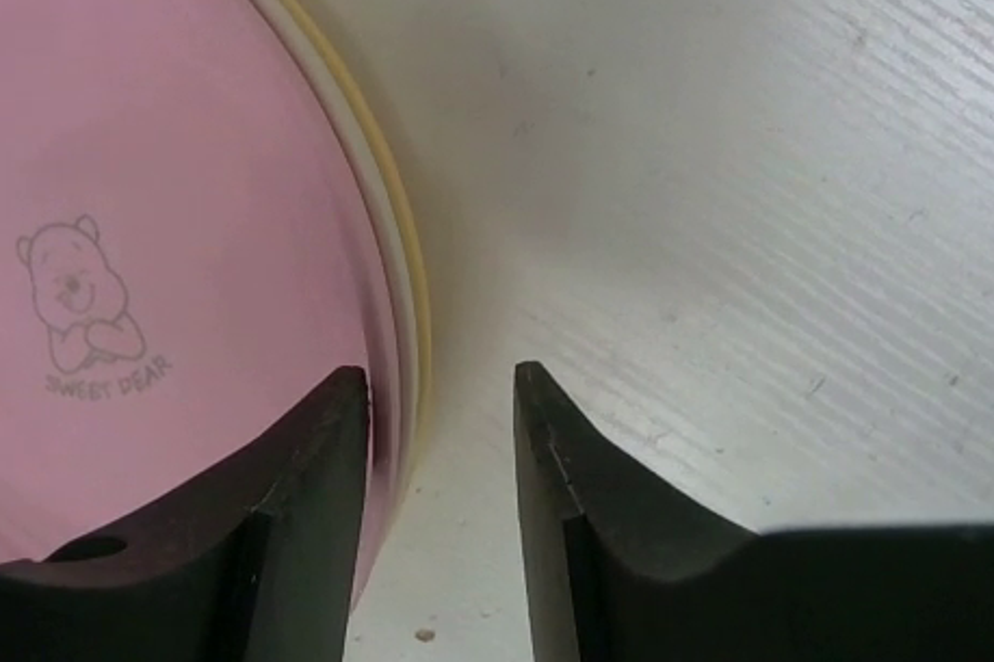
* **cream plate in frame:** yes
